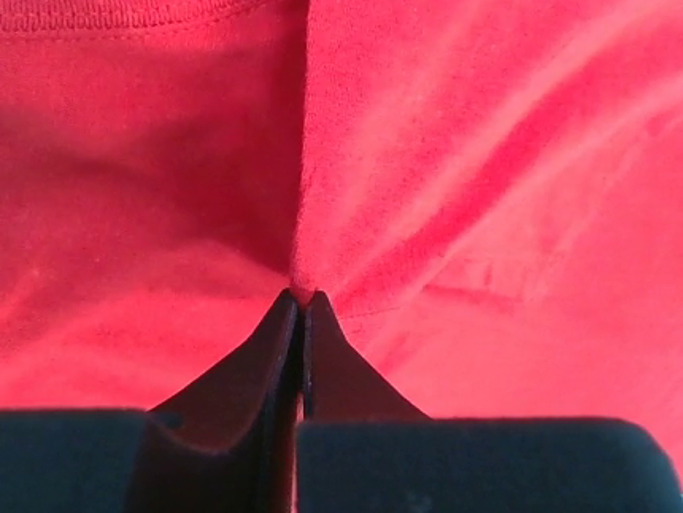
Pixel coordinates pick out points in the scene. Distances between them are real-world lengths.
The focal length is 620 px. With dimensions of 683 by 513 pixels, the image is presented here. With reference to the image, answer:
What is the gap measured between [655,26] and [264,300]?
155 millimetres

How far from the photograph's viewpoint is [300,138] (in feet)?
0.53

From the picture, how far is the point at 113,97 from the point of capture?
14.2cm

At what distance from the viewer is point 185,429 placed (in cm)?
7.0

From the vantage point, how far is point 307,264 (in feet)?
0.56

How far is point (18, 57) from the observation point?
12.8cm

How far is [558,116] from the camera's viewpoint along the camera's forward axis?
0.20 metres

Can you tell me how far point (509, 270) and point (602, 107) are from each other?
0.226 ft

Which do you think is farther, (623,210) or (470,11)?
(623,210)

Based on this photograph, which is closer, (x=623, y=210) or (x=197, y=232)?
(x=197, y=232)

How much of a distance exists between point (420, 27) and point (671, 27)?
0.10 m

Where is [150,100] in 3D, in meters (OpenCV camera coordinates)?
(-0.046, -0.037, 0.146)

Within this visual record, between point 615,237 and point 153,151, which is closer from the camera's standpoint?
point 153,151

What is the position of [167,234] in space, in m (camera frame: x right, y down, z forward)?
(-0.048, -0.006, 0.170)

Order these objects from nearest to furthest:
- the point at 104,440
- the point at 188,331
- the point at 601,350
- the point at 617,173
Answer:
the point at 104,440 → the point at 188,331 → the point at 617,173 → the point at 601,350

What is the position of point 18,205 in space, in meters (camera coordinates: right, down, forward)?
(-0.078, -0.012, 0.146)

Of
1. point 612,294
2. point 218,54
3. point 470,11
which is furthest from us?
point 612,294

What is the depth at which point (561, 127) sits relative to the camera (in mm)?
199

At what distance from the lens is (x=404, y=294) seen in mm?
200

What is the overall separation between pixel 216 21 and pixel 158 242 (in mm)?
62

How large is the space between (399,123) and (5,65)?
0.10 metres

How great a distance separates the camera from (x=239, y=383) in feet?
0.30

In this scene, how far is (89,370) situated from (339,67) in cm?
11.4
